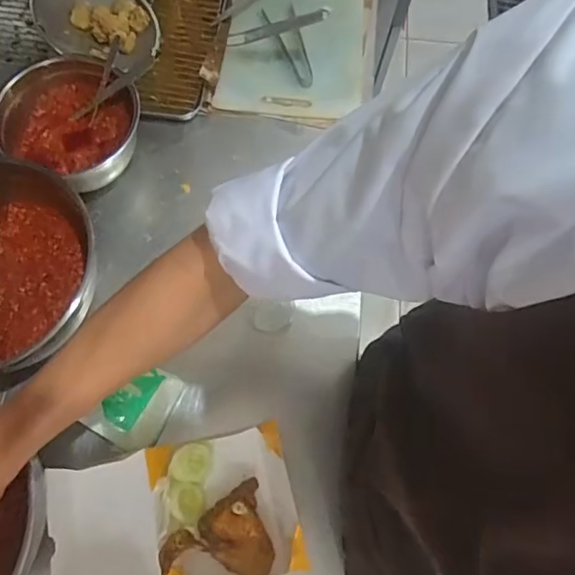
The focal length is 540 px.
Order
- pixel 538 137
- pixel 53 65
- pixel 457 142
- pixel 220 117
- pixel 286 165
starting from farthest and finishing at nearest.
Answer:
pixel 220 117 > pixel 53 65 > pixel 286 165 > pixel 457 142 > pixel 538 137

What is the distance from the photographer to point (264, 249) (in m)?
0.328

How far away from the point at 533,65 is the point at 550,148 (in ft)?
0.111

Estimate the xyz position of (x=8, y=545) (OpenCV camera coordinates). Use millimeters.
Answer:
(-290, 267, 546)

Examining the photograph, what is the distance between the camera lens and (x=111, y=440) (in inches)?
24.56

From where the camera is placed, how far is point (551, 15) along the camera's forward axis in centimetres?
19.1

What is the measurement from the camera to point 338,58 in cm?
82.8

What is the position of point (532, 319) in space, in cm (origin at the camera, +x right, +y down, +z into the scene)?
(10.2, 1.3, 23.8)

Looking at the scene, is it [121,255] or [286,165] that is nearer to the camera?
[286,165]

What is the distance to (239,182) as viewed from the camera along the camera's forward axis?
365 mm

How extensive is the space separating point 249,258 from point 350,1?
0.718m

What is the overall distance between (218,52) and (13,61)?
1.063 ft

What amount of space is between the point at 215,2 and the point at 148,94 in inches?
8.58

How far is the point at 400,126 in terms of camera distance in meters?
0.241

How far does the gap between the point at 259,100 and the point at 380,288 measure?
22.19 inches

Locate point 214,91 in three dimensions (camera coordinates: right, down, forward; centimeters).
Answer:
(-11.0, -29.3, 77.3)

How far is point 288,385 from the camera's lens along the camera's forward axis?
787mm

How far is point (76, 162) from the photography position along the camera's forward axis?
678mm

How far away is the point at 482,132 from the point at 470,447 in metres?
0.169

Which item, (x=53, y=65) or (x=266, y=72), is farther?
(x=266, y=72)

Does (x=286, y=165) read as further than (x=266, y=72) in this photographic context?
No

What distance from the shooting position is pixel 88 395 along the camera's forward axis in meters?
0.429

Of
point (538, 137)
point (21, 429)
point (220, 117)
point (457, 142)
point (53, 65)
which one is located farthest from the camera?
point (220, 117)
